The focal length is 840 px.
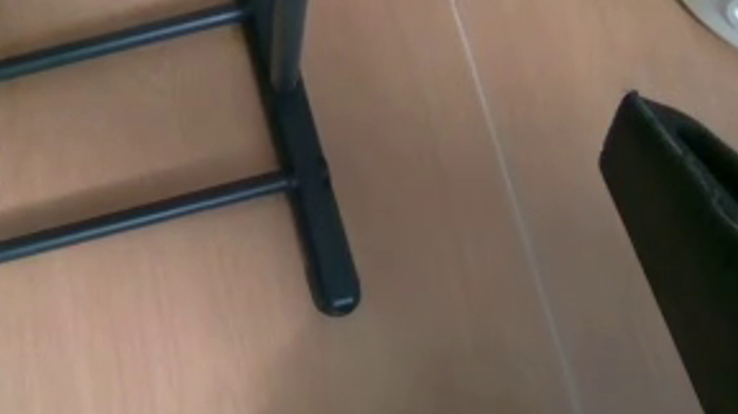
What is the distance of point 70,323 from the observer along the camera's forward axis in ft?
2.359

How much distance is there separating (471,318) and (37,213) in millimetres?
400

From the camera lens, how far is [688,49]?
2.743ft

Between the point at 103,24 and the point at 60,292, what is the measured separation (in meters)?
0.259

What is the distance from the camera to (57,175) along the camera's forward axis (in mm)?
739

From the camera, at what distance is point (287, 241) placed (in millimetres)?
755

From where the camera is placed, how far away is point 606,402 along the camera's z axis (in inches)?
30.25

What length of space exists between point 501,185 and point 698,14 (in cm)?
24.6

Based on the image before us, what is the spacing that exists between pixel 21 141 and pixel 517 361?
487mm

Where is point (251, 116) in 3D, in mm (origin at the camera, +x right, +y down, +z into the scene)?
(-110, -85, 770)

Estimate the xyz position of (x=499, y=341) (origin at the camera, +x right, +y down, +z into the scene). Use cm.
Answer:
(11.0, 11.6, 76.6)

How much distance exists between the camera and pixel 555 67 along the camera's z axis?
817 mm

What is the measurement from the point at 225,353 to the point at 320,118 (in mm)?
230

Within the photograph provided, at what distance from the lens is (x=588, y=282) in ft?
2.574

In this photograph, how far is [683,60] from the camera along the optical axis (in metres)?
0.834

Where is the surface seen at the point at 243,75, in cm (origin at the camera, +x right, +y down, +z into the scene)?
(-11.9, -12.4, 77.6)

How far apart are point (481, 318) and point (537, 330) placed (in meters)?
0.050

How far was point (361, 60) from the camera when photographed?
79.6cm
